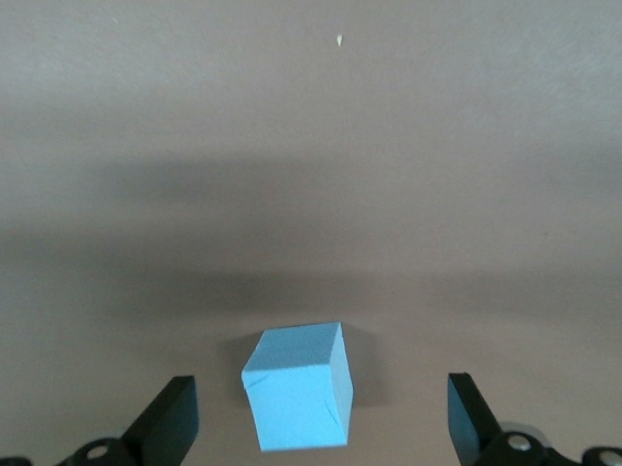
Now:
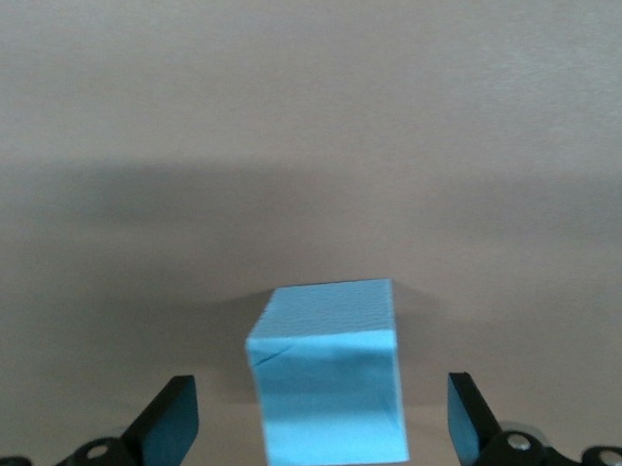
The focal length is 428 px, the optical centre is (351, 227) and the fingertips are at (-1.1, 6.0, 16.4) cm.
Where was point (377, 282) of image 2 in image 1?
[331, 325]
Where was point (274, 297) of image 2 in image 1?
[261, 339]
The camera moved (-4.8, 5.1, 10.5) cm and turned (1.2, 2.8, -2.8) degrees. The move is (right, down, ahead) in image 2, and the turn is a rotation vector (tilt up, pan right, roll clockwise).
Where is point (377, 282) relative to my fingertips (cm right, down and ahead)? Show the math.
Same point in image 1: (331, 325)
Lens distortion: small
Without the rotation = (331, 325) rotated by (-1.2, -2.8, 2.8) degrees = (305, 333)
Parallax in x = 305 − 377 = -72 px
Pixels from centre = 305 − 351 = -46 px
Depth = (focal length × move right − pixels from centre × move ahead) ÷ parallax = (428 × (-4.8) − (-46) × 10.5) ÷ (-72) = (-2054.4 − (-483)) ÷ (-72) = -1571.4 ÷ (-72) = 21.8 cm
Right of the camera = (x − centre x) × depth ÷ focal length = (377 − 351) × 21.8 ÷ 428 = 1.3 cm
Down from the camera = (y − centre y) × depth ÷ focal length = (282 − 227) × 21.8 ÷ 428 = 2.8 cm
From the fingertips = (right, down, depth) − fingertips = (1.3, 2.8, 21.8) − (-1.1, 6.0, 16.4) = (2.4, -3.2, 5.4) cm
Would the fingertips close on that exact spot? no
